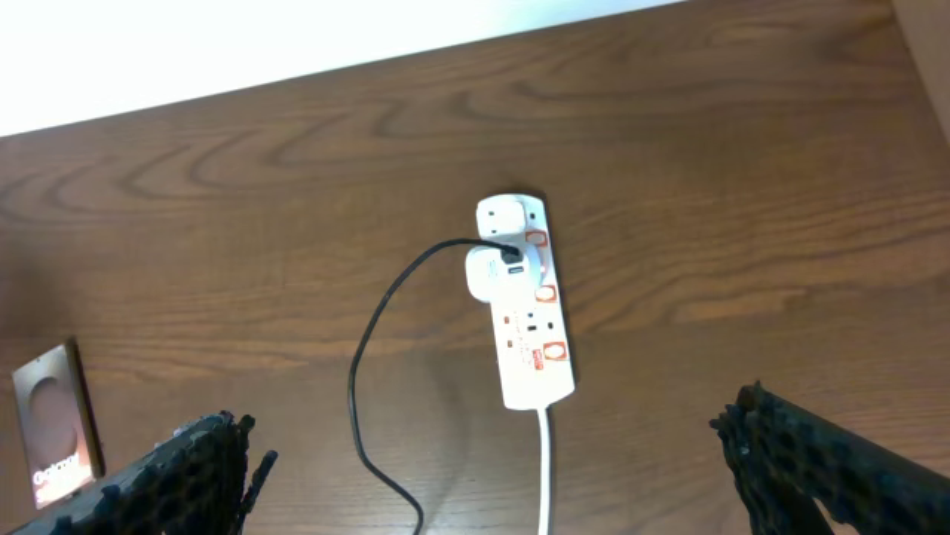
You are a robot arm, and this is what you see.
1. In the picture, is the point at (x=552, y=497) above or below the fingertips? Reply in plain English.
In the picture, the point at (x=552, y=497) is below the fingertips.
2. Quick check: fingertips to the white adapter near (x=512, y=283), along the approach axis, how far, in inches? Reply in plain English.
The fingertips would come level with the white adapter near (x=512, y=283) after a forward move of 12.3 inches.
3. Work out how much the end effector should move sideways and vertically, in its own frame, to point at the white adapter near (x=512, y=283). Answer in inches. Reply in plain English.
The in-plane displacement from the gripper axis to the white adapter near (x=512, y=283) amounts to 1.4 inches right and 4.8 inches down.
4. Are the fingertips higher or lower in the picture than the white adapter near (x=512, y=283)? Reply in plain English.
The fingertips are lower in the picture.
